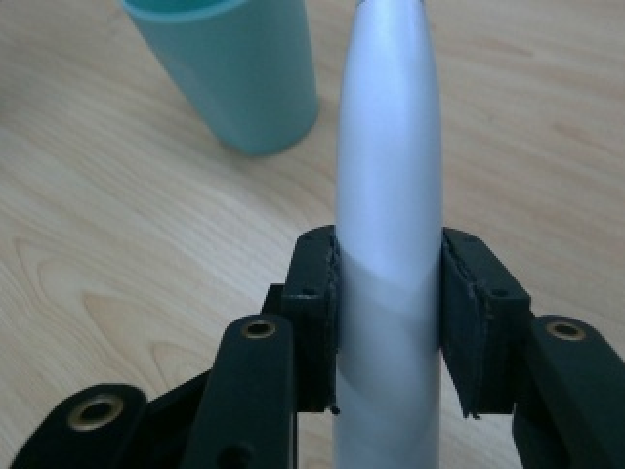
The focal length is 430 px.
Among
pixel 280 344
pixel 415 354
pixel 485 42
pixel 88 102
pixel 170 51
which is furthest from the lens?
pixel 88 102

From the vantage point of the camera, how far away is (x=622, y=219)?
20.0 cm

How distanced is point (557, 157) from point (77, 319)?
0.278 metres

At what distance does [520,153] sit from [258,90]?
0.149 metres

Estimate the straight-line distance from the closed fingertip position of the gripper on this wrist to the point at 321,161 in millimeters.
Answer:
157

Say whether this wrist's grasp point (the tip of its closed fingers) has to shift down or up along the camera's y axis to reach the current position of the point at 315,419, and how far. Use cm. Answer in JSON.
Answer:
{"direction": "down", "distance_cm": 7.5}

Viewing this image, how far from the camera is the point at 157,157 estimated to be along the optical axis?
0.289 m

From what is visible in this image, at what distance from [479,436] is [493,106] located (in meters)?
0.188

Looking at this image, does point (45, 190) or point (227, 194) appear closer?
point (227, 194)

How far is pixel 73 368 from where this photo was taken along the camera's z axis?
224 mm

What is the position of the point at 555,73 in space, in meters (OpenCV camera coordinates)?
(0.155, -0.103, 0.256)

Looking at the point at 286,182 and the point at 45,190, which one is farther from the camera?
the point at 45,190

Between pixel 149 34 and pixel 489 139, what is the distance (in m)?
0.186

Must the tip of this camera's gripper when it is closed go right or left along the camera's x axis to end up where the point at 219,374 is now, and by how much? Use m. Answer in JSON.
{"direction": "left", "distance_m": 0.031}

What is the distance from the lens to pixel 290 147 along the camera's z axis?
0.884ft

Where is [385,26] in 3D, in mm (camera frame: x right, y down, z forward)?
(15, -42, 85)

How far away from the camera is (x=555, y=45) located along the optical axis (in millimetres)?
268

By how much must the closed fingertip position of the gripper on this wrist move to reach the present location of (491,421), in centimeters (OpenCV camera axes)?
(5.6, 7.2, 6.0)

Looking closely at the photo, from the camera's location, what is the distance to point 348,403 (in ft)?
0.299

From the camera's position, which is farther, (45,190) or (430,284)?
(45,190)

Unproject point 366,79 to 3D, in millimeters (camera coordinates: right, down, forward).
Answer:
(11, -32, 86)

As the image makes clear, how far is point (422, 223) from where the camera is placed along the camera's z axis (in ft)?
0.285

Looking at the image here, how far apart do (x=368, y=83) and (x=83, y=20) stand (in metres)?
0.411

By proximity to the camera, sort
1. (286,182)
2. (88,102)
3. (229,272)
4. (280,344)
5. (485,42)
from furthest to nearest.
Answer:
1. (88,102)
2. (485,42)
3. (286,182)
4. (229,272)
5. (280,344)

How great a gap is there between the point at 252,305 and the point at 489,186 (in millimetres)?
142

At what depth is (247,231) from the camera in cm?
24.4

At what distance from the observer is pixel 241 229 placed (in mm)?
246
